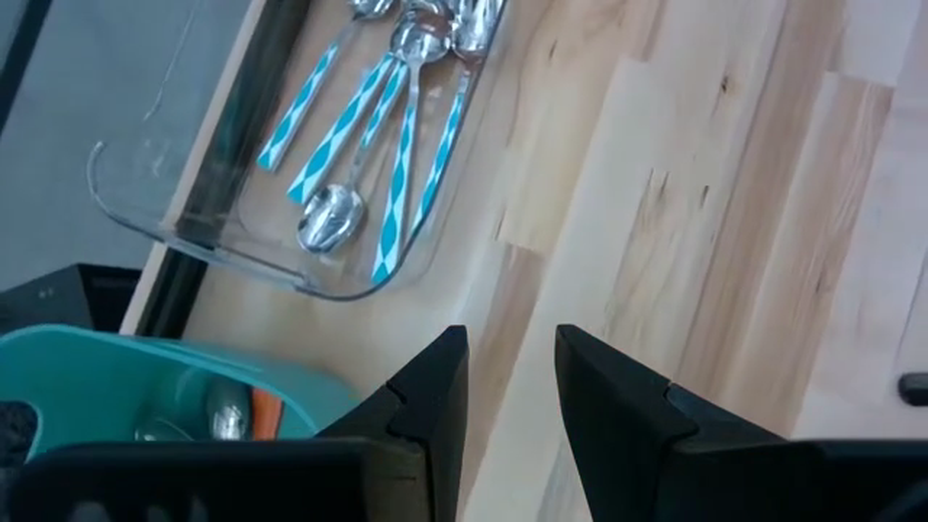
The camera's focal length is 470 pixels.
Determine the lateral and vertical displacement of the end effector required to align it with the teal bin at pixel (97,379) in the gripper's frame. No need to be exact. left: 9 inches, down: 4 inches
Break down the path from the hand to the spoon at pixel (421,42) into its three gripper-frame parts. No need to be exact. left: 2 inches, up: 4 inches, forward: 10 inches
Along the gripper's axis, how far is the teal bin ahead of the jaws? No need to be exact. around 5 inches
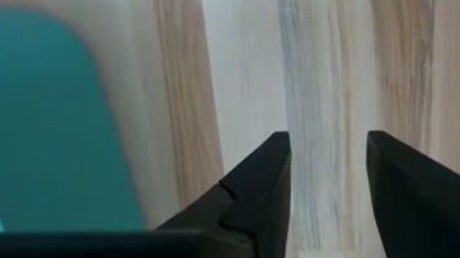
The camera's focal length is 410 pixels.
Determine the lateral and vertical displacement of the end effector required to align it with the teal bin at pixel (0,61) in the gripper's frame. No need to be exact. left: 5 inches, up: 0 inches
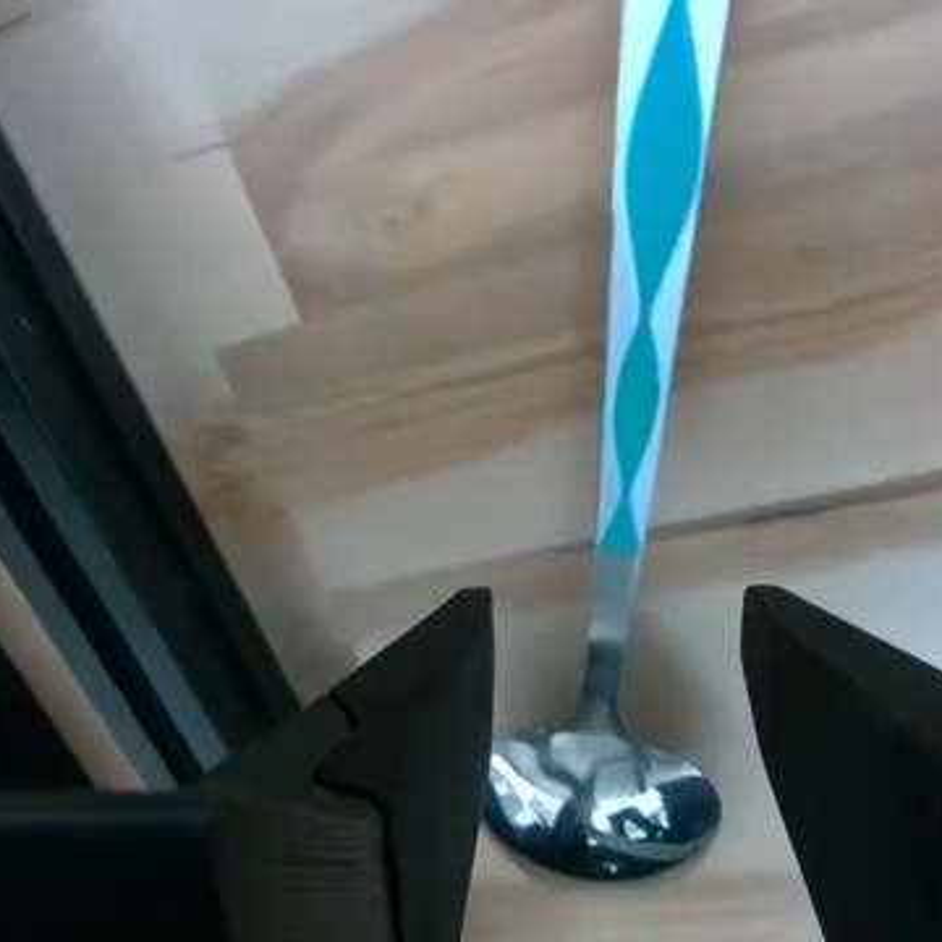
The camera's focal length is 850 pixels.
Determine the lateral and vertical displacement of the end effector required to align it with the teal-handled spoon in the gripper's frame. No need to be exact. left: 0 inches, down: 2 inches
